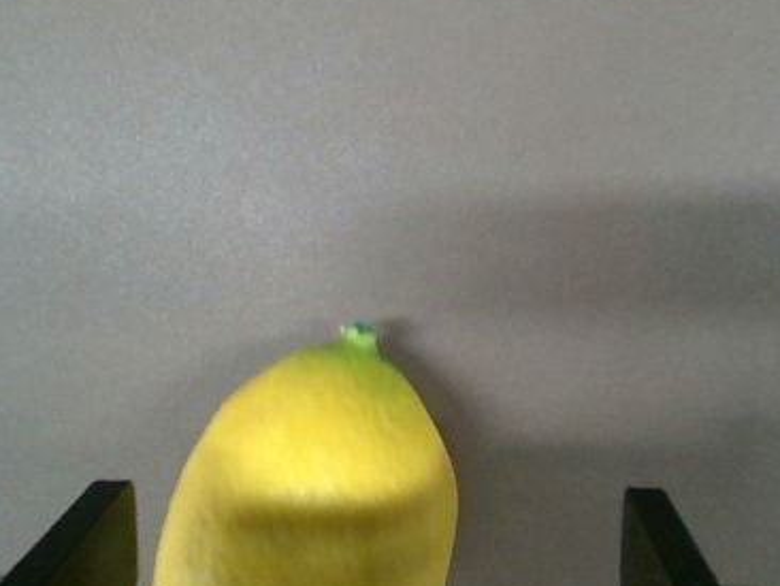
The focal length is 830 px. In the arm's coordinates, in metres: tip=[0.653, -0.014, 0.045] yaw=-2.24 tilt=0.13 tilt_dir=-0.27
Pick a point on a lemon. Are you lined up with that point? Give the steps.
Lemon: pixel (305, 548)
Spot straight below the gripper: (381, 528)
Error right in the picture ≈ -0.014 m
Error up in the picture ≈ -0.002 m
Picture right, in the arm's axes = (cos(yaw), sin(yaw)) = (cos(-2.24), sin(-2.24)) = (-0.620, -0.784)
Picture up, in the arm's axes = (-sin(yaw), cos(yaw)) = (0.784, -0.620)
Move = error right × picture right + error up × picture up = -0.014 × (-0.620, -0.784) + (-0.002) × (0.784, -0.620) = (0.007, 0.012) m
New position = tip + move = (0.653, -0.014) + (0.007, 0.012) = (0.660, -0.002) m
Length of the move = √(0.007² + 0.012²) = 0.014 m
Lined up (within 0.02 m)? 0.014 < 0.02, so yes
